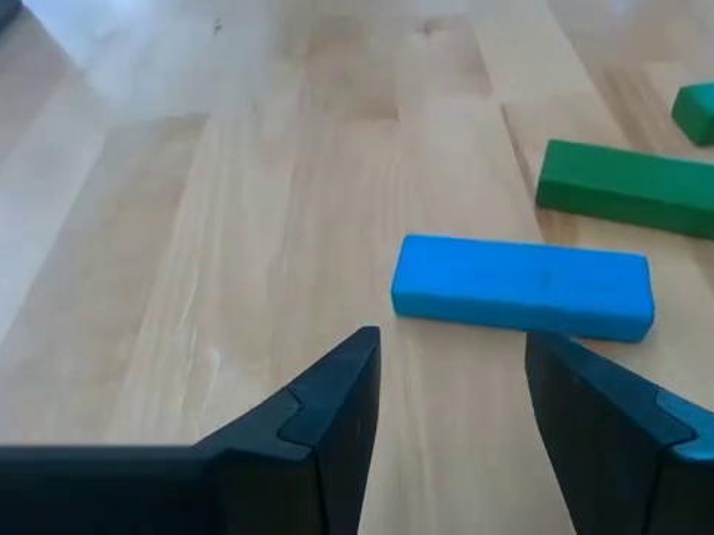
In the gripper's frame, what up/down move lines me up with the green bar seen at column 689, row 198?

Up: 2.4 centimetres

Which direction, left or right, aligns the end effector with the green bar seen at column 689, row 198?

Right

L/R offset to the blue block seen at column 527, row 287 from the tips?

Right: 2.5 centimetres

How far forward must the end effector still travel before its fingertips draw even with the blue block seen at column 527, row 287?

3.6 centimetres

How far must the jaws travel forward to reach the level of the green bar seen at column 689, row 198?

6.3 centimetres

